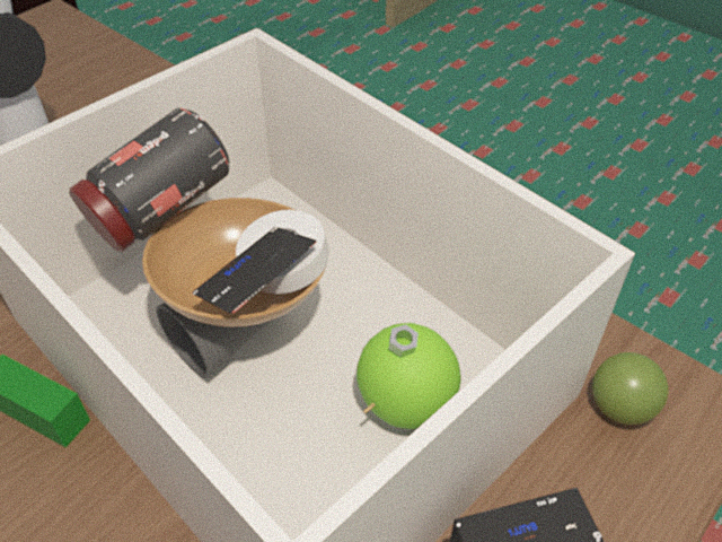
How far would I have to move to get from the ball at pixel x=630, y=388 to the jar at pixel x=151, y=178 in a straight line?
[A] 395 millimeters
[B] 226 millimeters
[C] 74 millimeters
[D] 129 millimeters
[A] 395 millimeters
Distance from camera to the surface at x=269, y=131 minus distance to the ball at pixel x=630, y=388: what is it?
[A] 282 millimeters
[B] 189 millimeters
[B] 189 millimeters
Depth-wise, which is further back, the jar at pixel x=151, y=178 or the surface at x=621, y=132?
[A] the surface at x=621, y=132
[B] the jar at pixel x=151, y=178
[A] the surface at x=621, y=132
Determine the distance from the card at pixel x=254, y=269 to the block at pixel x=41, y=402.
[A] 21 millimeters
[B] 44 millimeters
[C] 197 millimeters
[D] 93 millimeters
[C] 197 millimeters
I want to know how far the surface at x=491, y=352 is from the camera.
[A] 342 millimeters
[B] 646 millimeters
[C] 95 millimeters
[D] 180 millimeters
[B] 646 millimeters
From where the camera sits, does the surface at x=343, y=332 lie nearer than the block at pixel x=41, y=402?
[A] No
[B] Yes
[A] No
